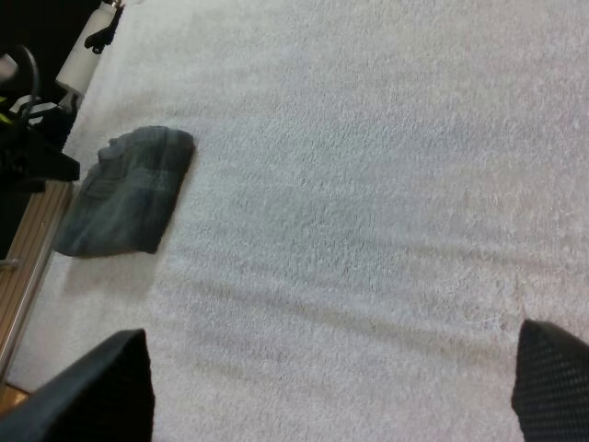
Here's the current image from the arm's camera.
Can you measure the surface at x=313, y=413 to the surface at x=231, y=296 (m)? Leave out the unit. 0.141
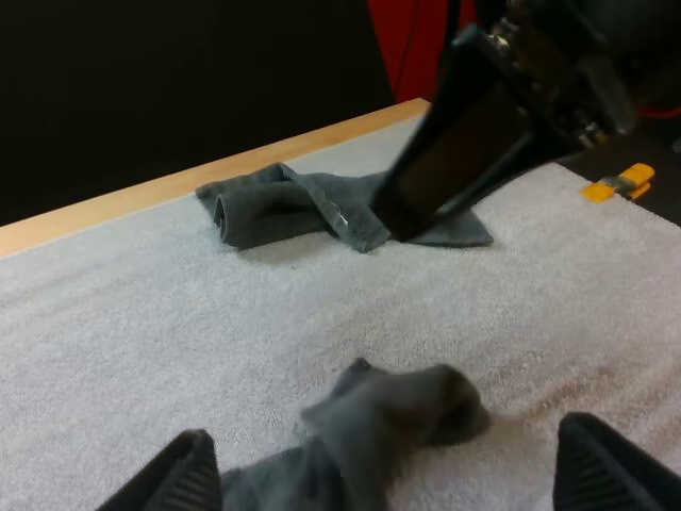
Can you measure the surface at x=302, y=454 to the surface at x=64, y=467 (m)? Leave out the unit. 0.149
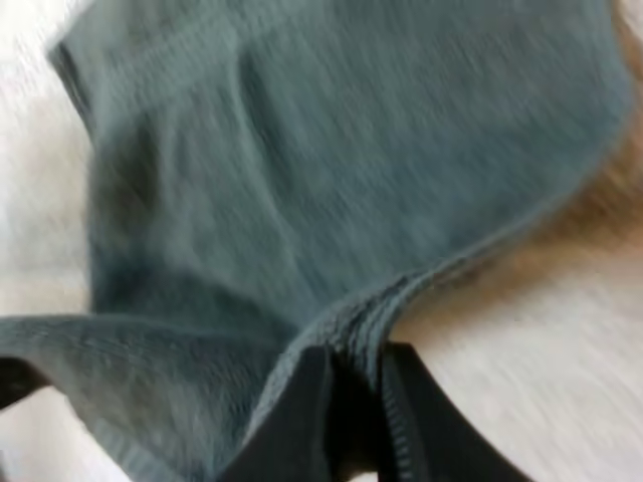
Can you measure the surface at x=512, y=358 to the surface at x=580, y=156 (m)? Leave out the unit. 0.074
